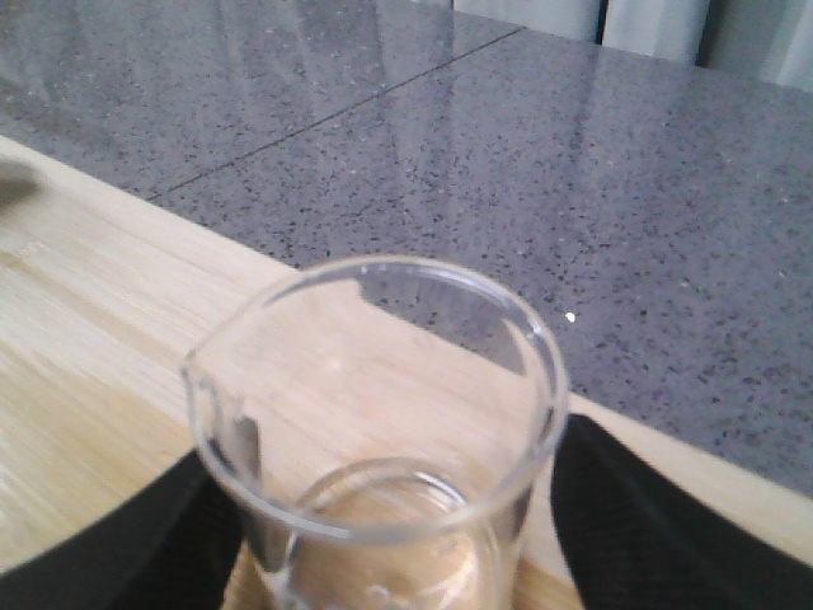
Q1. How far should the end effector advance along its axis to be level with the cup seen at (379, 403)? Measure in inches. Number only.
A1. 1.4

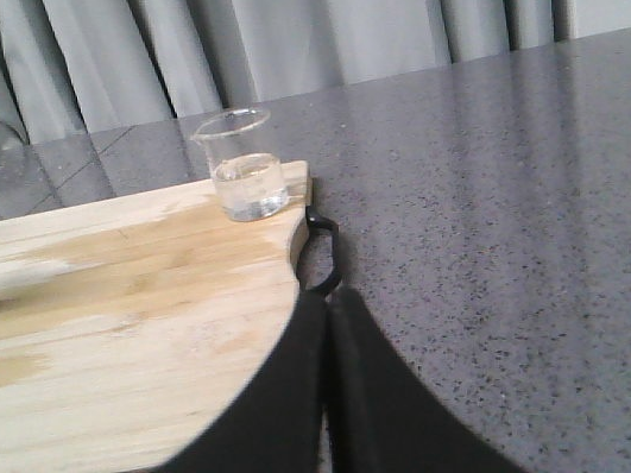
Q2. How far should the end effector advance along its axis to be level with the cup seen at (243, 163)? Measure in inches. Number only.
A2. 9.3

